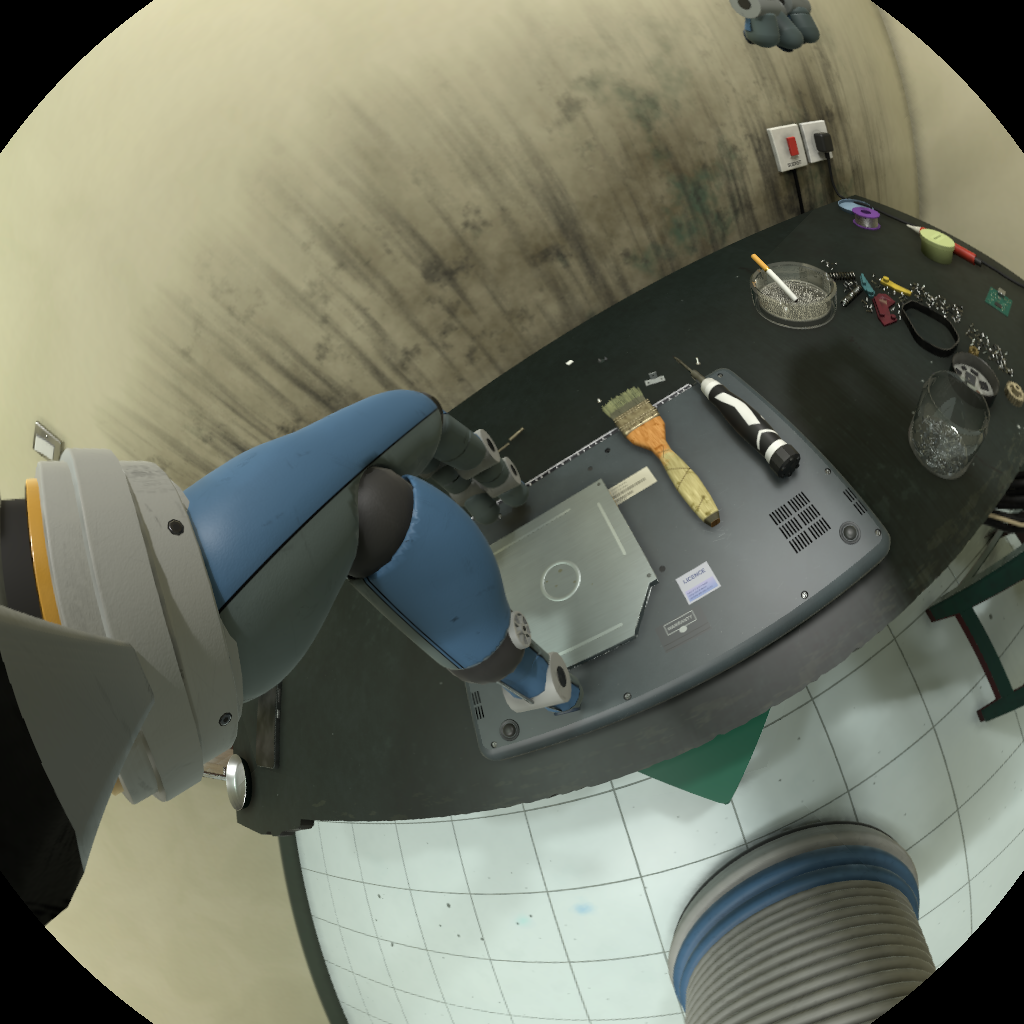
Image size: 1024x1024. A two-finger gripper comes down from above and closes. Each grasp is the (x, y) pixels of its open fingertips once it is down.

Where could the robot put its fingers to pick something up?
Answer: [[726, 452], [776, 418]]

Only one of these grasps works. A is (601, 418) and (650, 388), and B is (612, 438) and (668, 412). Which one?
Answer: B

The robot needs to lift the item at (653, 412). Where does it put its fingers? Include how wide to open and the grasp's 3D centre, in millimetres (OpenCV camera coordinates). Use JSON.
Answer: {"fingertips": [[639, 465], [684, 440]], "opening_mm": 44, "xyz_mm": [123, -49, 290]}

